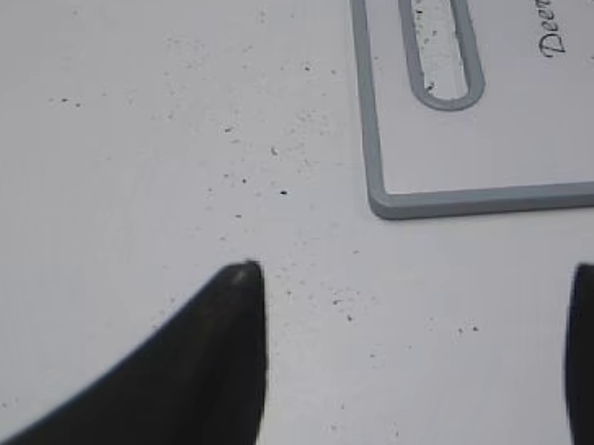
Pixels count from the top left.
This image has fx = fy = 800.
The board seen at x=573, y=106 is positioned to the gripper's right.
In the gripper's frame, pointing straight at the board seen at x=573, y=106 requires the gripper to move down.
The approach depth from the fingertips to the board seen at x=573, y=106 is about 11.8 inches.
